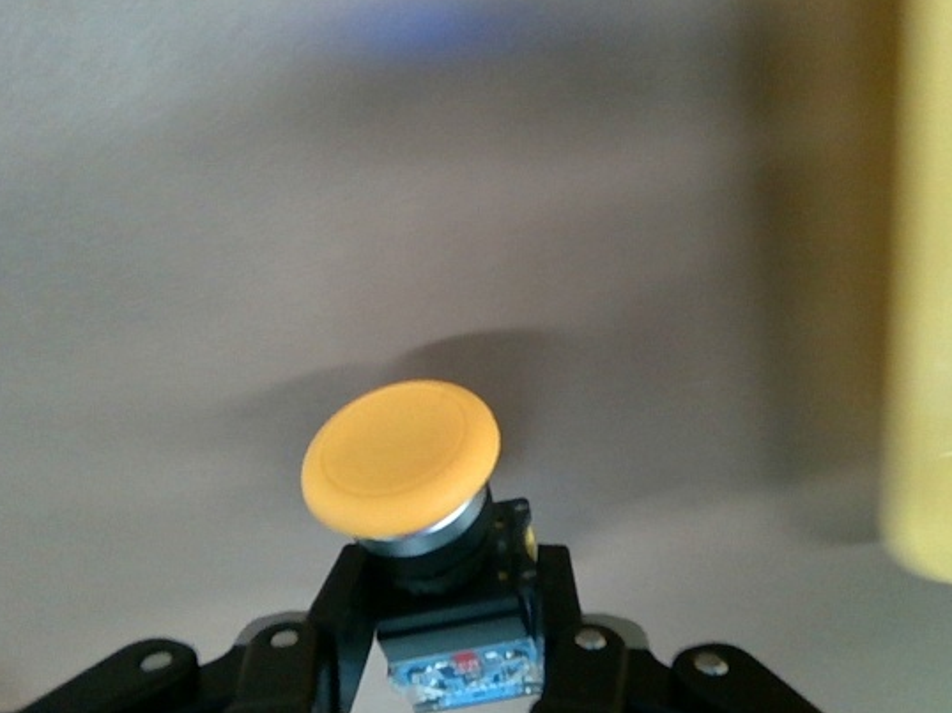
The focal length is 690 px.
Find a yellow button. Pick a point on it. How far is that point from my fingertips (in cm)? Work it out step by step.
Where the fingertips would meet: pixel (460, 586), depth ≈ 16.4 cm
Yellow button: pixel (407, 450), depth ≈ 14.3 cm
Forward = object depth − fingertip depth = 14.3 − 16.4 = -2.1 cm
Right of the fingertips ≈ -1.0 cm
Down from the fingertips ≈ -3.6 cm
Distance = √(forward² + right² + down²) = √((-2.1)² + (-1.0)² + (-3.6)²) = 4.3 cm
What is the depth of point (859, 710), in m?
0.256
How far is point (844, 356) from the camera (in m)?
0.182
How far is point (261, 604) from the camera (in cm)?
20.5
